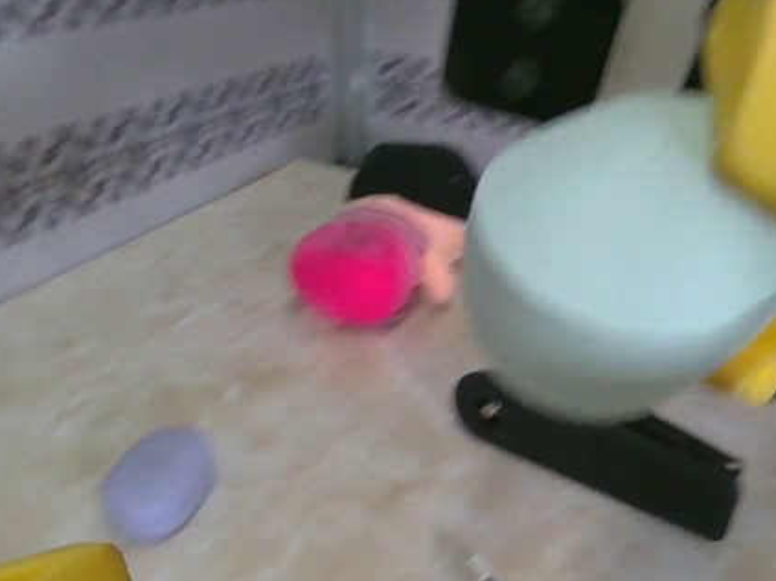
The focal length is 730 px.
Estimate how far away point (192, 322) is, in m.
0.501
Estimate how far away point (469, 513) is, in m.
0.363
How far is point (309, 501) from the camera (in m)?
0.366
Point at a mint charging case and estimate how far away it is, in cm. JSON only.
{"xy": [629, 274], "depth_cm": 8.7}
